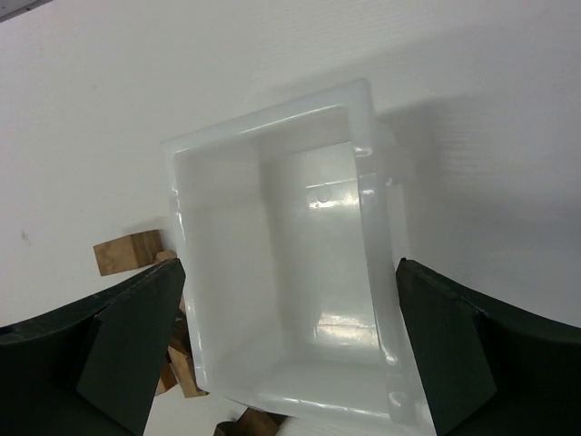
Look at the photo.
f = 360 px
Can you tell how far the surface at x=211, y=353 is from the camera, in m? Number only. 0.204
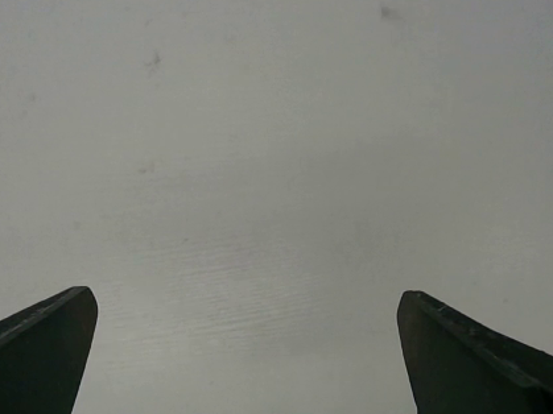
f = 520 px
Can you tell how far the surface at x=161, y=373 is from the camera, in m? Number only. 0.333
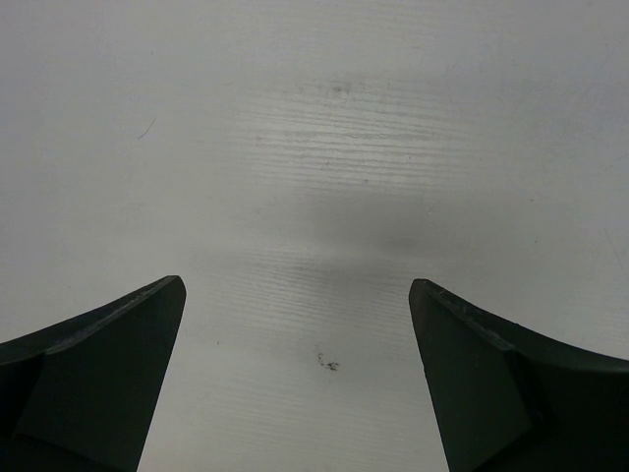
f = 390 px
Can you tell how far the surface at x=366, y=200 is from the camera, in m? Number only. 0.250
